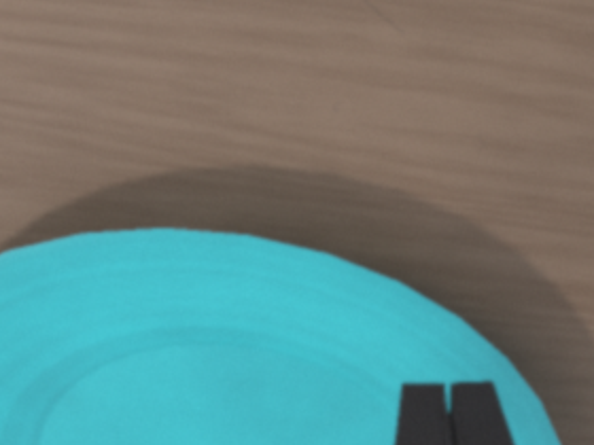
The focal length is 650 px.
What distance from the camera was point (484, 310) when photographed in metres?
0.16

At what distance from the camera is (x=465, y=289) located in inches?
6.03

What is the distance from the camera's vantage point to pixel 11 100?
5.70 inches

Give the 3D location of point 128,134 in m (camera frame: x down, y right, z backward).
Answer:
(-0.018, -0.034, -0.145)

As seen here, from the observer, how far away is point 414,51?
0.13 m

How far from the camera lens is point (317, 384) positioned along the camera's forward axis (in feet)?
0.55

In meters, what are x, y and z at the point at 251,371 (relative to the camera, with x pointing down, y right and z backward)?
(0.038, -0.011, -0.169)

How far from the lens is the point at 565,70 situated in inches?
4.90

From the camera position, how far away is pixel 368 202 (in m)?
0.14

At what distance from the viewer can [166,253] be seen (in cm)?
14.0
